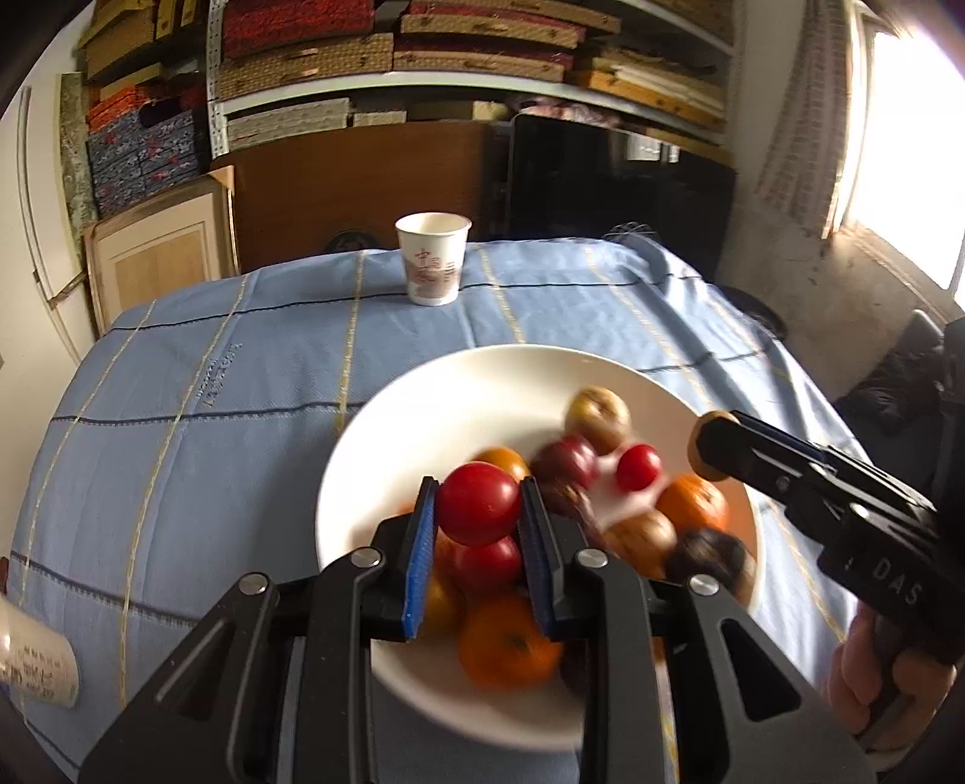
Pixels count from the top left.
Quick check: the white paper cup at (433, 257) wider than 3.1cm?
Yes
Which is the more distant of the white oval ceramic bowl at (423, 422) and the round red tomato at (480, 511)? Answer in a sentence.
The white oval ceramic bowl is farther.
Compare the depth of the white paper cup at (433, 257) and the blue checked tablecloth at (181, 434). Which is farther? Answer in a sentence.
The white paper cup sits farther back.
